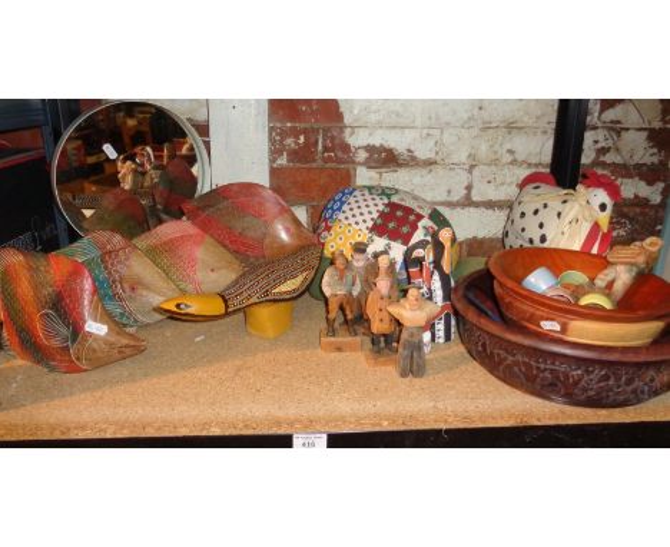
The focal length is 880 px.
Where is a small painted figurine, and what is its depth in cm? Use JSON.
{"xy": [434, 281], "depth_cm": 143.1}
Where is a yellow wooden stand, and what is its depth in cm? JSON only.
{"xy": [269, 318], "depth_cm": 148.9}
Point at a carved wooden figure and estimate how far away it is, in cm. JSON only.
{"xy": [413, 331], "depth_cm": 137.1}
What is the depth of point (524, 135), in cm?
172.4
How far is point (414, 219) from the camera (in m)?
1.508
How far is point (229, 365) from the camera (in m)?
1.418
